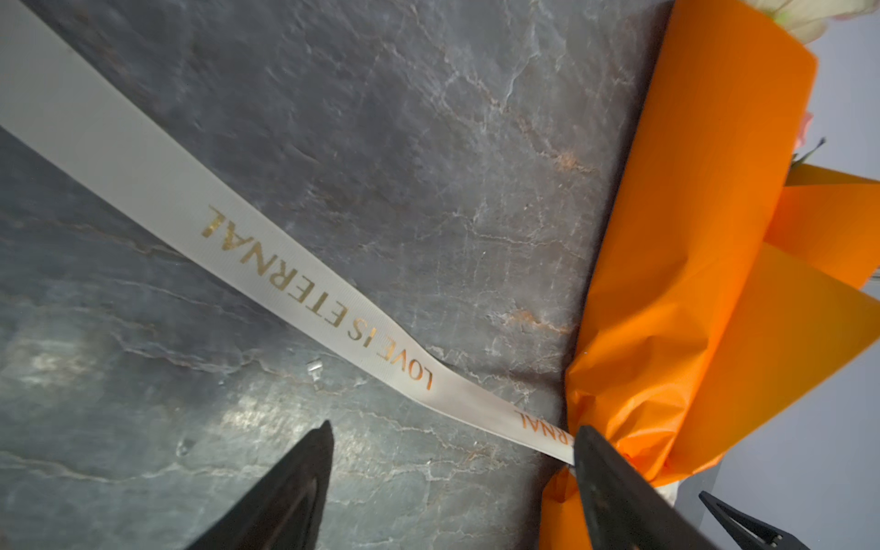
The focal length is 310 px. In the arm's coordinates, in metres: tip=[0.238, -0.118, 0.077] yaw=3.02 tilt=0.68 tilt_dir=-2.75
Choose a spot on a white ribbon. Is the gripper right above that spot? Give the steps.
White ribbon: pixel (139, 159)
Where the gripper would land: (363, 368)
Offset right in the image ≈ -0.067 m
Offset up in the image ≈ 0.081 m
Image right, in the arm's axes = (cos(yaw), sin(yaw)) = (cos(3.02), sin(3.02)) = (-0.993, 0.121)
Image up, in the arm's axes = (-sin(yaw), cos(yaw)) = (-0.121, -0.993)
Move = offset right × image right + offset up × image up = -0.067 × (-0.993, 0.121) + 0.081 × (-0.121, -0.993) = (0.057, -0.089) m
Goal = tip + move = (0.238, -0.118) + (0.057, -0.089) = (0.295, -0.207) m
Distance to move = √(0.057² + (-0.089)²) = 0.106 m
Lined up (within 0.02 m)? 0.106 ≥ 0.02, so no
